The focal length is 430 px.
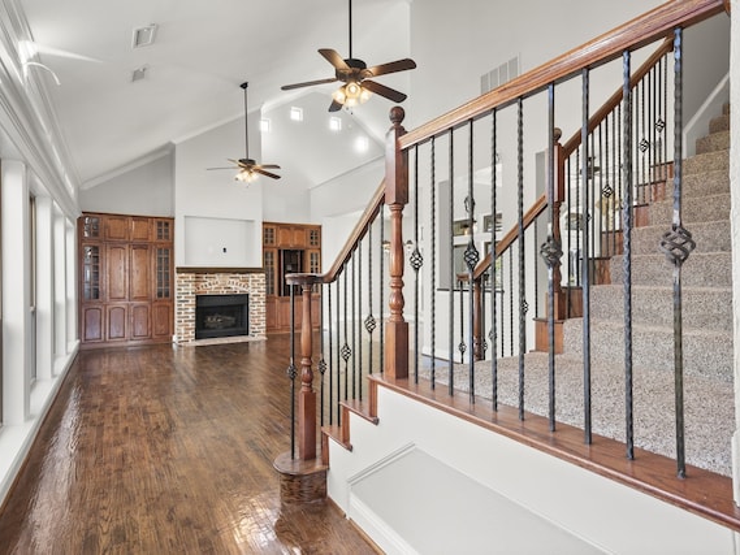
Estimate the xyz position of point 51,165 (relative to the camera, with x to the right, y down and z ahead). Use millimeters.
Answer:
(-3075, -1077, 4044)

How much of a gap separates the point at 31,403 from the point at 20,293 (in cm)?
113

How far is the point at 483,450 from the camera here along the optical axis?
1.37 m

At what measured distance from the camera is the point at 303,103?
9627 millimetres

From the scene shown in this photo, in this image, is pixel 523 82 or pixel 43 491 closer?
pixel 523 82

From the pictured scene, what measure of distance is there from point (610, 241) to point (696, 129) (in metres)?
1.39

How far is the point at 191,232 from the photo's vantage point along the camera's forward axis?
8446mm

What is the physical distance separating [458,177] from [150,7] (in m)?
3.78

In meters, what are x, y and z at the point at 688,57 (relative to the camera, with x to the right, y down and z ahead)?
(2.63, -1.82, 3.69)

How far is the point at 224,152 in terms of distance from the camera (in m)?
8.54

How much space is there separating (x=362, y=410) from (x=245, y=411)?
7.57ft

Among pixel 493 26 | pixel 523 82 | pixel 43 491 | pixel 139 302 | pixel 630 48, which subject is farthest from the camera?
pixel 139 302

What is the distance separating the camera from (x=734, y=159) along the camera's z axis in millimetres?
816

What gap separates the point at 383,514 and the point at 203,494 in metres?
1.13

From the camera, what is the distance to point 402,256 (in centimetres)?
186

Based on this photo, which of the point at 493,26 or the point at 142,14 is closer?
the point at 142,14

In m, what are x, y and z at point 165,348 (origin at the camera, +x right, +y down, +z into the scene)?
(-3.64, 1.28, 7.56)

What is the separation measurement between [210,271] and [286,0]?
213 inches

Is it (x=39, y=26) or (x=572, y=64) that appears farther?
(x=39, y=26)

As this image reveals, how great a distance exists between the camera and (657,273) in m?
2.27

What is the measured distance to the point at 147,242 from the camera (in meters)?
8.05

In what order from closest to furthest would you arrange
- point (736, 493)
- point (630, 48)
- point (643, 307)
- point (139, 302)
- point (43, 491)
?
point (736, 493) < point (630, 48) < point (643, 307) < point (43, 491) < point (139, 302)

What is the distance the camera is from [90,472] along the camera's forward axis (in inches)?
105
